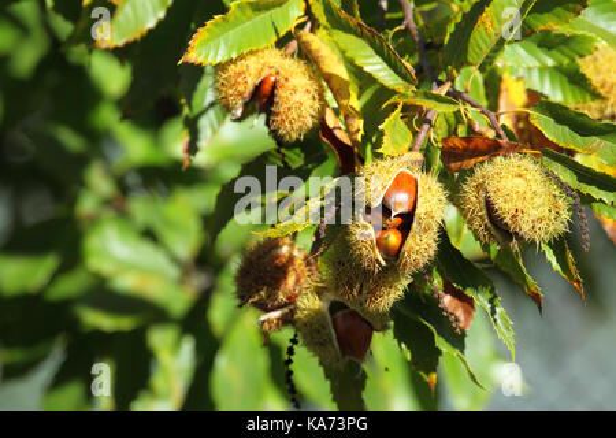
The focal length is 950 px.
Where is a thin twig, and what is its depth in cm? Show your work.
Location: (481, 108)
Edges: (451, 88), (508, 138)
Size in pixels = √((508 - 451)² + (138 - 88)²) = 76 px
Physical size ≈ 3.7 cm
Depth = focal length · physical size / size in pixels = 950 · 3.7 / 76 = 46.2 cm
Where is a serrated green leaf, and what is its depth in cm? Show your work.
Location: (475, 288)
Edges: (440, 238), (515, 356)
Size in pixels = √((515 - 440)² + (356 - 238)²) = 140 px
Physical size ≈ 6.8 cm
Depth = focal length · physical size / size in pixels = 950 · 6.8 / 140 = 46.1 cm
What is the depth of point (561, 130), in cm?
46.6
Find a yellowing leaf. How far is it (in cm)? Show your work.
Location: (474, 151)
Edges: (441, 155), (529, 147)
Size in pixels = √((529 - 441)² + (155 - 147)²) = 88 px
Physical size ≈ 4.1 cm
Depth = focal length · physical size / size in pixels = 950 · 4.1 / 88 = 44.3 cm
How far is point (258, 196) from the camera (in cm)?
50.6
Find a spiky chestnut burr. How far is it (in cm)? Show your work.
Location: (386, 234)
Edges: (352, 301), (419, 160)
Size in pixels = √((419 - 352)² + (301 - 160)²) = 156 px
Physical size ≈ 7.0 cm
Depth = focal length · physical size / size in pixels = 950 · 7.0 / 156 = 42.6 cm
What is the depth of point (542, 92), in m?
0.533
